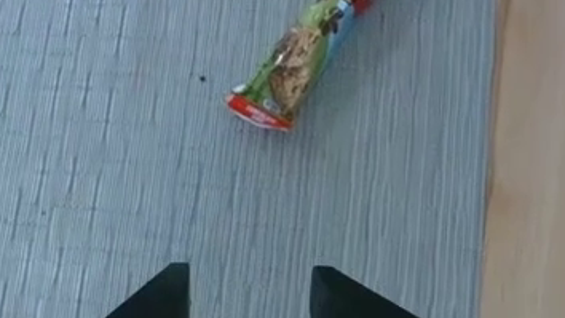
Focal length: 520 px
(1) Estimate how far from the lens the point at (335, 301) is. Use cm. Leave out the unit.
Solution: 8.9
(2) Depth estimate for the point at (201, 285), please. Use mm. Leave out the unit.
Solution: 287
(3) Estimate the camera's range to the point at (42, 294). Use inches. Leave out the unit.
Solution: 11.1
